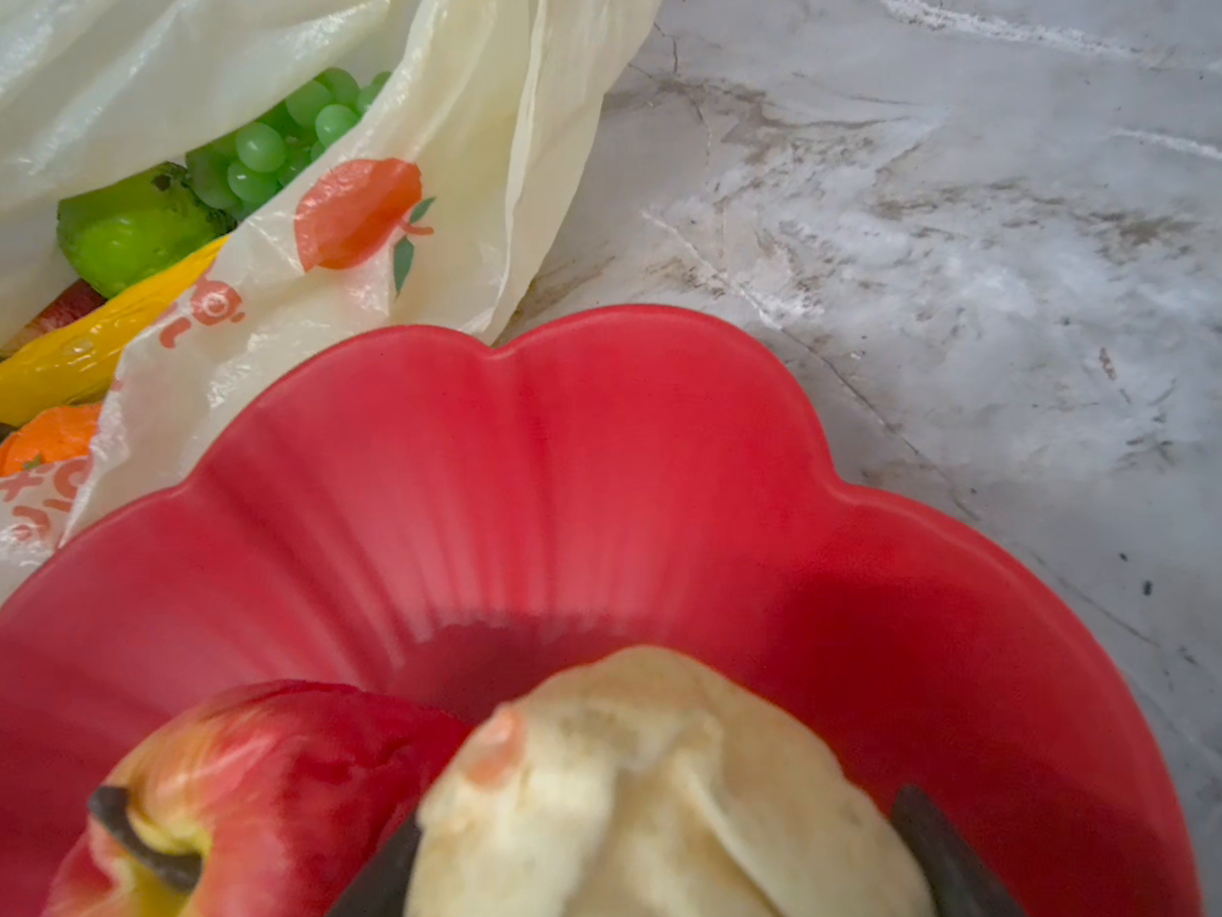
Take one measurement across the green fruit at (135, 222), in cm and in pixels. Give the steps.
Real size ≈ 6.2 cm
Opposite edges: (67, 259), (192, 192)
Size in pixels = √((192 - 67)² + (259 - 192)²) = 142 px
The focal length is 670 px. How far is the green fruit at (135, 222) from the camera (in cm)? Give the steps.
Depth = focal length × real size / size in pixels = 670 × 6.2 / 142 = 29.3 cm
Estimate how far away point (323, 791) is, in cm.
10.1
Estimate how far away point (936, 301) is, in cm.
19.5
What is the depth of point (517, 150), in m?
0.184
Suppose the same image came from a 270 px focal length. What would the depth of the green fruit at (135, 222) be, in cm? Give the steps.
Depth = focal length × real size / size in pixels = 270 × 6.2 / 142 = 11.8 cm
